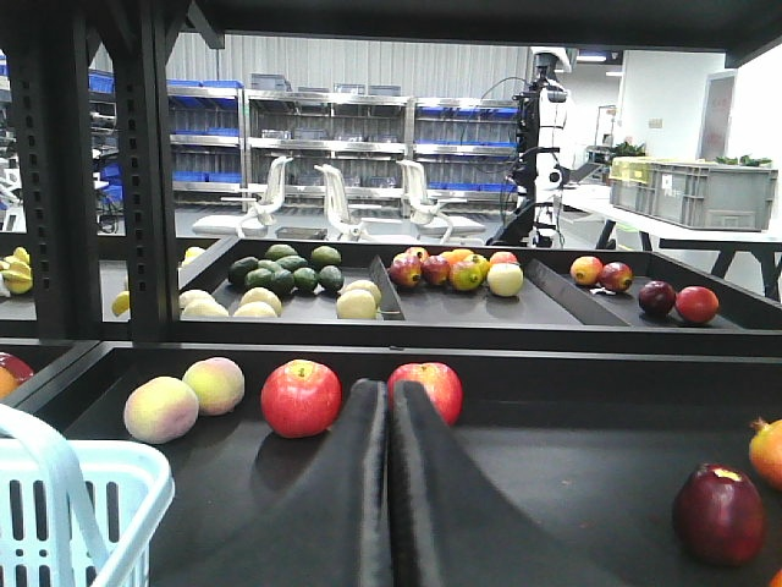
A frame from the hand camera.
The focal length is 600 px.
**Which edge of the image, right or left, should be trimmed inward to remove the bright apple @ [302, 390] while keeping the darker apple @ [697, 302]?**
Left

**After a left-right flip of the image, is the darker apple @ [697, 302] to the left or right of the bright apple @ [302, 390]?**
Left

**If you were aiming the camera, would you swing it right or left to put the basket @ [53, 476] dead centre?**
Left

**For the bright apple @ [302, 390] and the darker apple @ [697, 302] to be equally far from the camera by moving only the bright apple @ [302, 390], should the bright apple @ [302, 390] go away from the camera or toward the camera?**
Away from the camera

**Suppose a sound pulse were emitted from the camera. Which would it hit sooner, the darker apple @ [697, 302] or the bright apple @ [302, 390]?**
The bright apple

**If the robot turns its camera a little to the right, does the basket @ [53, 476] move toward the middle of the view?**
No

